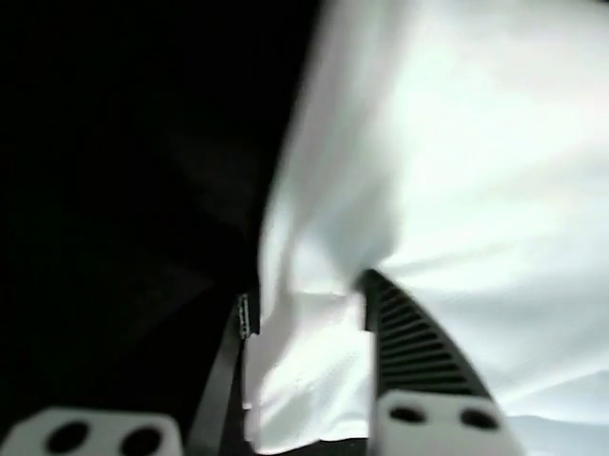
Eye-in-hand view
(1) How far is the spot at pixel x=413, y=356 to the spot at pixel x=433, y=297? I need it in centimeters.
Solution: 4.9 centimeters
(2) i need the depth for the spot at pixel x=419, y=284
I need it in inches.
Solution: 5.2 inches
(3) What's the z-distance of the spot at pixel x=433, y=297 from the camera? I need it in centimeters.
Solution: 13.5 centimeters
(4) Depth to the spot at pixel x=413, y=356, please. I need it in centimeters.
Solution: 9.0 centimeters
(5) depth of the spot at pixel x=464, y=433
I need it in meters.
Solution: 0.071 meters
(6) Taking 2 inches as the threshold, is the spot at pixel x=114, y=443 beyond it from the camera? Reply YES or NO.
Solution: YES
